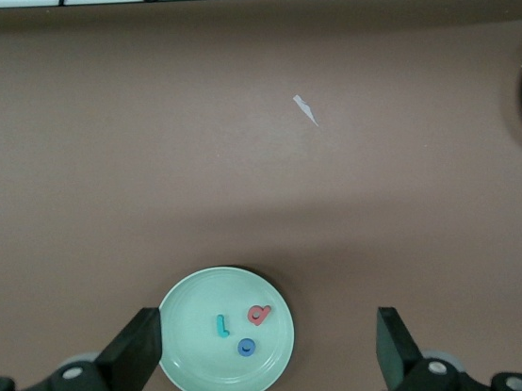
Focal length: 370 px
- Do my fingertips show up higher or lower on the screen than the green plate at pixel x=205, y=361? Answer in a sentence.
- The fingertips are higher in the image.
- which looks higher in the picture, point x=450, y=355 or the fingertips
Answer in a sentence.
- In the picture, the fingertips appear higher than point x=450, y=355.
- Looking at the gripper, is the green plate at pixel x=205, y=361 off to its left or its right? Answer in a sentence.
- With respect to the fingers, the green plate at pixel x=205, y=361 is located on the left.
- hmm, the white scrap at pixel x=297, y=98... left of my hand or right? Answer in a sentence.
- Compared with the jaws, the white scrap at pixel x=297, y=98 is off to the right.
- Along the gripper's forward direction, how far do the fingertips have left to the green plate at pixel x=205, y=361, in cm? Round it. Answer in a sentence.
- Looking down the gripper's axis, the fingertips are behind the green plate at pixel x=205, y=361 by 35 cm.
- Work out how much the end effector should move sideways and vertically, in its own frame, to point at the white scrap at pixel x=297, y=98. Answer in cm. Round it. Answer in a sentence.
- The in-plane displacement from the gripper axis to the white scrap at pixel x=297, y=98 amounts to 2 cm right and 14 cm up.
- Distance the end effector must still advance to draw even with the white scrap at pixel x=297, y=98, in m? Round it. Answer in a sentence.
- For the fingertips to be even with the white scrap at pixel x=297, y=98, the arm must advance 0.38 m.
